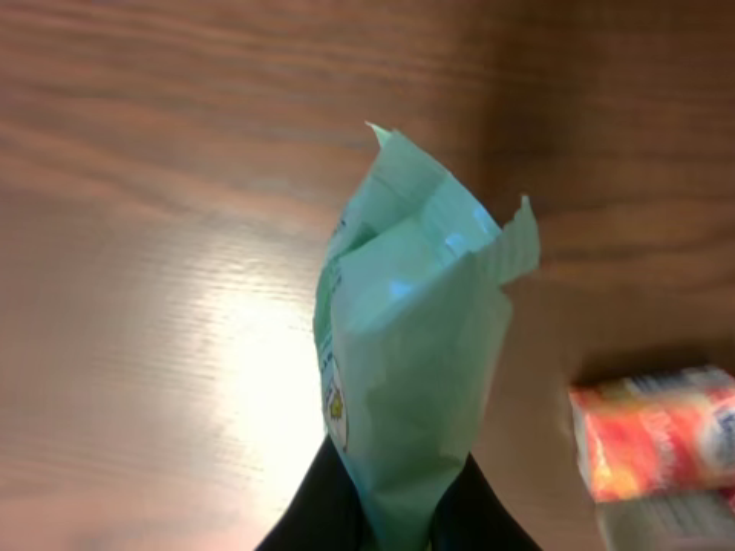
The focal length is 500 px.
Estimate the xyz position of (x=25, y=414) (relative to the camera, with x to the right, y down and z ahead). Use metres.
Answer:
(-0.200, 0.081, 0.294)

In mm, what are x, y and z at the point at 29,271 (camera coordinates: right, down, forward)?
(-177, -2, 263)

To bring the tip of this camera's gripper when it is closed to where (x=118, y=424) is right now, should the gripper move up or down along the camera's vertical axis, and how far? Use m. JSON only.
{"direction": "down", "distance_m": 0.052}

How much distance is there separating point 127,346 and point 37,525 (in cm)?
15.4

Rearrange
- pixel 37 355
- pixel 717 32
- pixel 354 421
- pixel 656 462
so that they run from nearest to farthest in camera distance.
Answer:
pixel 354 421
pixel 717 32
pixel 656 462
pixel 37 355

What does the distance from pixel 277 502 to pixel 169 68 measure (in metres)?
0.247

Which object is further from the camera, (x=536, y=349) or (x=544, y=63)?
(x=536, y=349)

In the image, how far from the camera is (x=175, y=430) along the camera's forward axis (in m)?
0.290

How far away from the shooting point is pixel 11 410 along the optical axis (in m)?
0.293

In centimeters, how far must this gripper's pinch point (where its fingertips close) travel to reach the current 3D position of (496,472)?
21.8

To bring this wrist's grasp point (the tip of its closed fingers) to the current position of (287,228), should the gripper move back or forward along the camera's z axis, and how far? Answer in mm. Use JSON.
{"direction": "forward", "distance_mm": 151}

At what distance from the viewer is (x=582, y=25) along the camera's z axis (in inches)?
8.15

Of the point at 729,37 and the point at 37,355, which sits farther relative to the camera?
the point at 37,355

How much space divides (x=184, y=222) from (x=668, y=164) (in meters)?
0.232

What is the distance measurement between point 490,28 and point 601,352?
6.63 inches

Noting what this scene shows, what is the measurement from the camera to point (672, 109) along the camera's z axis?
0.706ft

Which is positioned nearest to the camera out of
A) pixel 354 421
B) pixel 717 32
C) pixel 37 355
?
pixel 354 421

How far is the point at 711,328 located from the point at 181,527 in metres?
0.328

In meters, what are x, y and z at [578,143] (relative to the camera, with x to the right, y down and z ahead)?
(0.096, -0.060, 0.223)

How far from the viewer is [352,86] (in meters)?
0.222

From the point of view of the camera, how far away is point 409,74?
218mm

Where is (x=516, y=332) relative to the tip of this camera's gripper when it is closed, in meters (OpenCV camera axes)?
(0.075, -0.005, 0.160)

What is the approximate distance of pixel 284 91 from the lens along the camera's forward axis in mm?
224

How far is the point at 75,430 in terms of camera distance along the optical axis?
0.295 metres

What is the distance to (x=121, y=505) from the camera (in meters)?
0.312

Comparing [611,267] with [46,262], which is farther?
[46,262]

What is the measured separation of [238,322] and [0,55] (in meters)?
0.163
